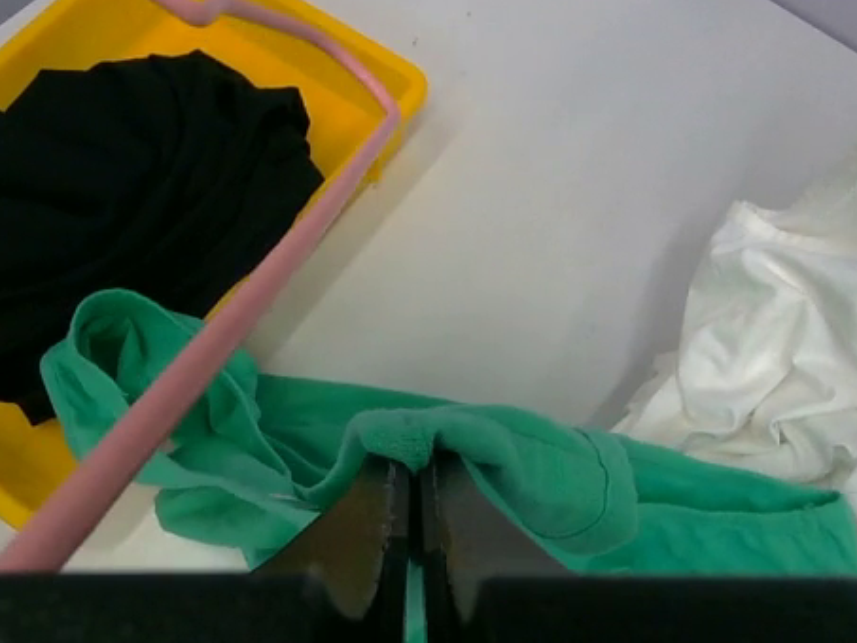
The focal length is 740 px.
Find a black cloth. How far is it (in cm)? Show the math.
Position in the image: (154, 173)
Endpoints: (30, 84), (182, 310)
Span in pixels = √((182 - 30)² + (310 - 84)²) = 272 px
Actual span ≈ 15.4 cm
Depth = focal length × actual span / span in pixels = 740 × 15.4 / 272 = 41.9 cm
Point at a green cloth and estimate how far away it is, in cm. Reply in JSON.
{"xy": [267, 451], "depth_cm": 41.8}
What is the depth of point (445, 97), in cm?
56.5
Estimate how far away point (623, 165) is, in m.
0.552
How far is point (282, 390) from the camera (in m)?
0.469
